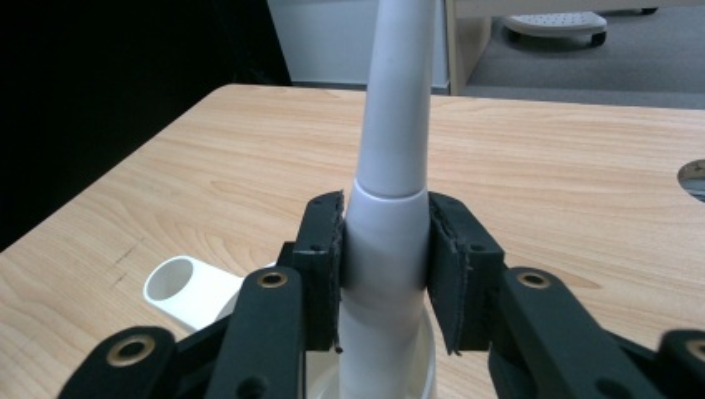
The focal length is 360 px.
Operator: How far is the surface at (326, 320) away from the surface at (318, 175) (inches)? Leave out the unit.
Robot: 10.1
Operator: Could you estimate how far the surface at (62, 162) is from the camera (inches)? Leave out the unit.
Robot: 36.5
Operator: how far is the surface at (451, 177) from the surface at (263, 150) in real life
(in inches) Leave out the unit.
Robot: 7.7
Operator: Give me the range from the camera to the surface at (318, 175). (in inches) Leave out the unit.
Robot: 12.8
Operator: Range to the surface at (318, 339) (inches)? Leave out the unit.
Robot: 3.1
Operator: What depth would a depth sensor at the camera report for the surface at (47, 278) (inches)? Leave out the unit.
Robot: 12.2
